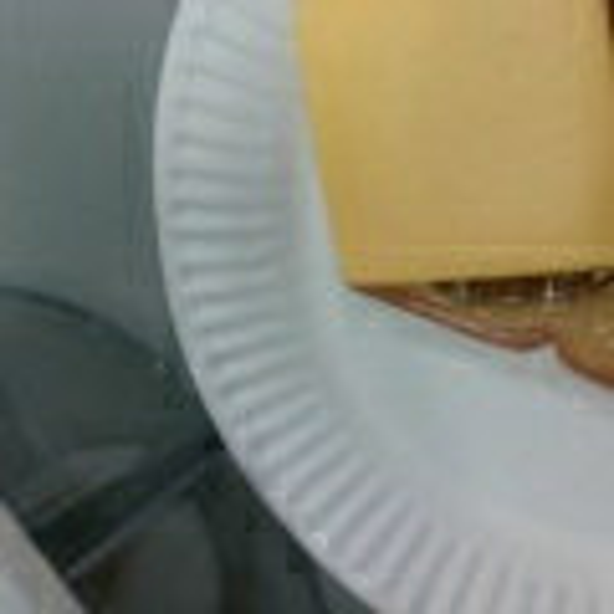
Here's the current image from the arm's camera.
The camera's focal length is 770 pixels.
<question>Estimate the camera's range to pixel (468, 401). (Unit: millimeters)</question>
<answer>~203 millimeters.</answer>
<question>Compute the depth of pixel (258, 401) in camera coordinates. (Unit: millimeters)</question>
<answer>~220 millimeters.</answer>
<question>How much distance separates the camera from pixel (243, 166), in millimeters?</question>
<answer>~204 millimeters.</answer>
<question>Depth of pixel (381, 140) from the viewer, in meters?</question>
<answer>~0.165 meters.</answer>
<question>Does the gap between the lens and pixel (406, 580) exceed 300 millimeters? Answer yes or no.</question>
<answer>No.</answer>
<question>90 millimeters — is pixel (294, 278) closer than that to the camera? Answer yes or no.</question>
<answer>No.</answer>
